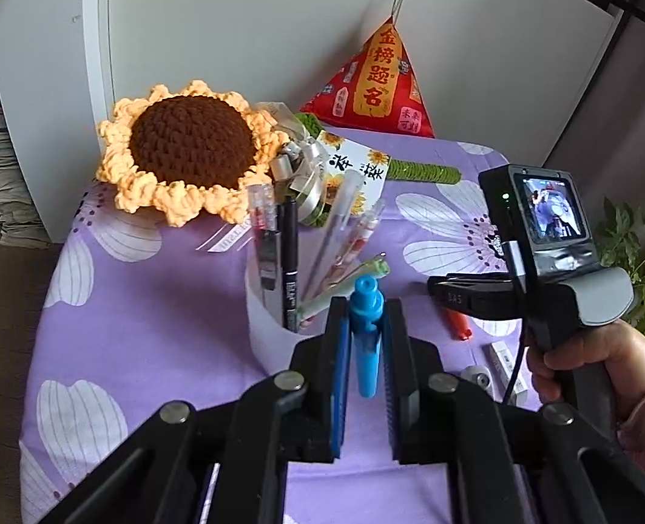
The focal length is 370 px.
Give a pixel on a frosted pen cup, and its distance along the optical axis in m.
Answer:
(272, 336), 0.214 m

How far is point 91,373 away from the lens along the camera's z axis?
243mm

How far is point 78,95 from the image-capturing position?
51.6 cm

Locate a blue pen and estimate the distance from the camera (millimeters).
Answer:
[366, 342], 127 millimeters

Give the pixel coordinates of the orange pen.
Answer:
(457, 323)

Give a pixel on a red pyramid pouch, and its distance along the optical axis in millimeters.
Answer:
(378, 87), 525 millimeters

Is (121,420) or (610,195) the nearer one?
(121,420)

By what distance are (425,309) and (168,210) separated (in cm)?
24.7

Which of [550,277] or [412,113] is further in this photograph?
[412,113]

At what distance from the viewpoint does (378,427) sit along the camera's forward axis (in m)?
0.262

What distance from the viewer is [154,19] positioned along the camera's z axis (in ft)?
1.620

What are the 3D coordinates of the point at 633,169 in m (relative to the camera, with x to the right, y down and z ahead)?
(0.719, -0.196, 0.622)

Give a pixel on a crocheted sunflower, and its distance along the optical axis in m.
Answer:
(184,150), 0.316 m

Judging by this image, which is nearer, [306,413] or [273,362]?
[306,413]

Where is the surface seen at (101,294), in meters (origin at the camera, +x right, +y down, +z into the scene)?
(-0.196, 0.034, 0.287)

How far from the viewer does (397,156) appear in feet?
1.558

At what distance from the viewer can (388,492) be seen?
22.9cm

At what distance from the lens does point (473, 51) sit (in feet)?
1.996

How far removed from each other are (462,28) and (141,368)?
28.53 inches

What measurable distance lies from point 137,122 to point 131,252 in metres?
0.135

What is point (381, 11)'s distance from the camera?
0.536 m

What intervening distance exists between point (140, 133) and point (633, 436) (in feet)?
1.592
